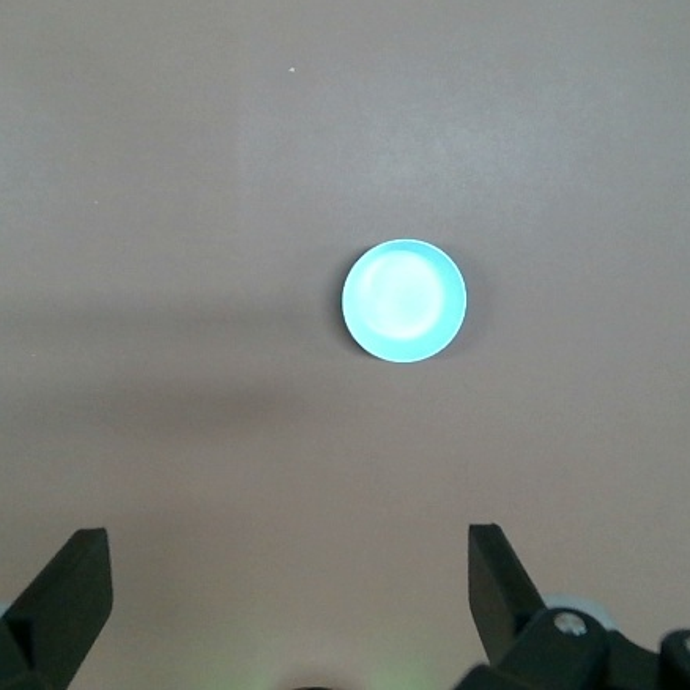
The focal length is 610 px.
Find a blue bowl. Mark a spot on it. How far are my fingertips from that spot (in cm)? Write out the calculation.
Where the fingertips would meet: pixel (289, 536), depth ≈ 16.4 cm
Blue bowl: pixel (404, 301), depth ≈ 60.4 cm
Ahead = object depth - fingertip depth = 60.4 - 16.4 = 44.0 cm
Right of the fingertips ≈ 8.4 cm
Down from the fingertips ≈ -7.2 cm
Distance = √(ahead² + right² + down²) = √(44.0² + 8.4² + (-7.2)²) = 45.4 cm
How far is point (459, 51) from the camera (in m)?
0.585
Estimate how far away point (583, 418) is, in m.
0.645
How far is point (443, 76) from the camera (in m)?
0.589
